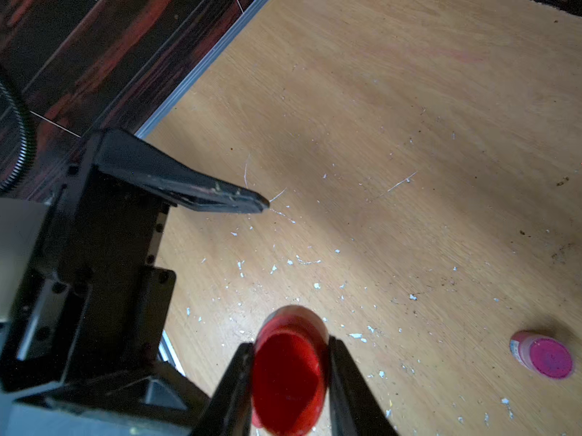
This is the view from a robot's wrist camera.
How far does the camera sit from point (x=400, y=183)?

33.1 cm

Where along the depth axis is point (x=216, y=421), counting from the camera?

6.2 cm

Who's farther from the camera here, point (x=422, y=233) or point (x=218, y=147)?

Point (x=218, y=147)

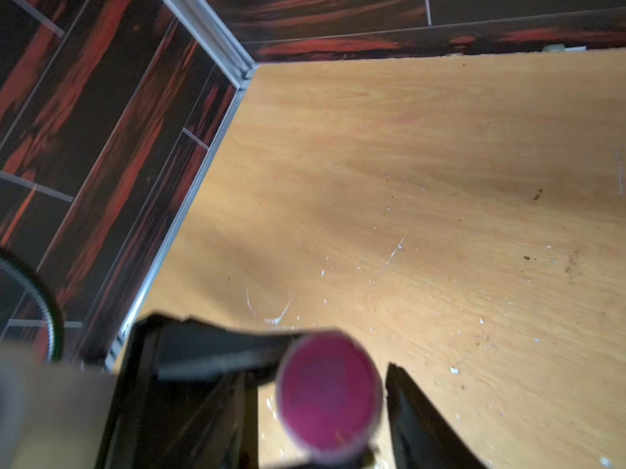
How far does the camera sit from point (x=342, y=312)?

35.1 cm

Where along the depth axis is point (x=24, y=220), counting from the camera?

45.2 cm

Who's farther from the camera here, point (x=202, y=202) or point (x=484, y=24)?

Point (x=202, y=202)

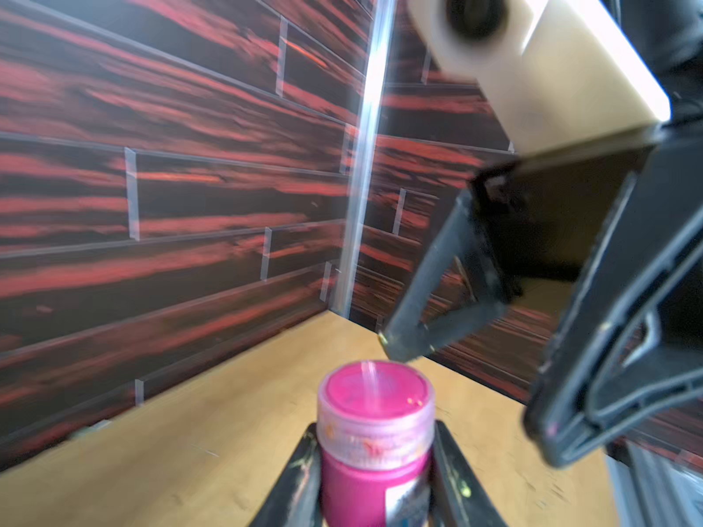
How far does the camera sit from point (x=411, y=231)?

73.5 cm

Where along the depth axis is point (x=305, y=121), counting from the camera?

59.8 cm

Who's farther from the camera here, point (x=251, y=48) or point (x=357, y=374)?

Point (x=251, y=48)

